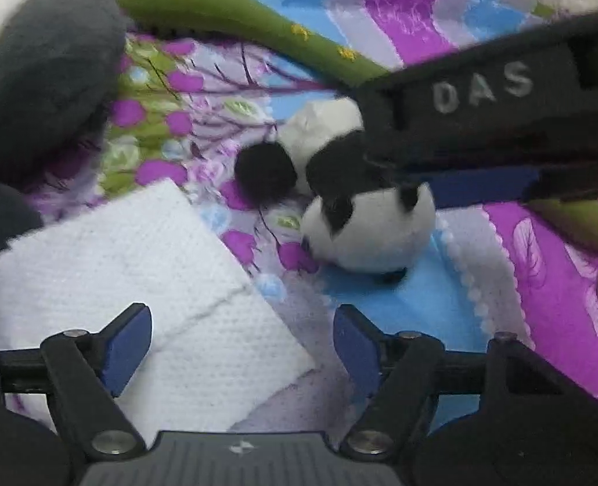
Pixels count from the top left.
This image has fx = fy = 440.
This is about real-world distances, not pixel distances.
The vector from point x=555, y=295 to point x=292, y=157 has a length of 0.175 metres.
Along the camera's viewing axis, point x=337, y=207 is 0.180 metres out.
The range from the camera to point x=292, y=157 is 0.207 metres.
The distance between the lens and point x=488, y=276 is 0.220 metres.
